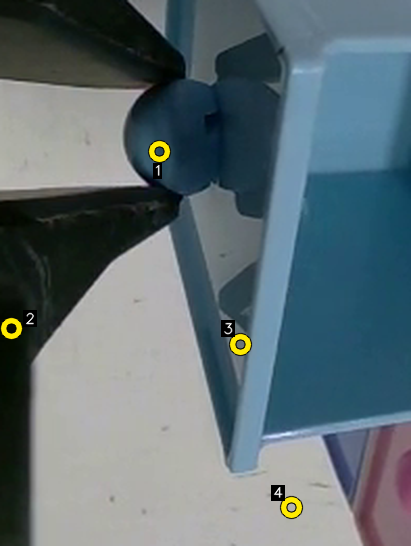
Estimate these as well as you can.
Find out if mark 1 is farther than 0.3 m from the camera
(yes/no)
no

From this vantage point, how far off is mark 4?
about 0.454 m

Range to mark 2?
about 0.040 m

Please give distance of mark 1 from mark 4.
about 0.360 m

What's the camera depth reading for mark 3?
about 0.120 m

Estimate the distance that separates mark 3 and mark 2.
about 0.082 m

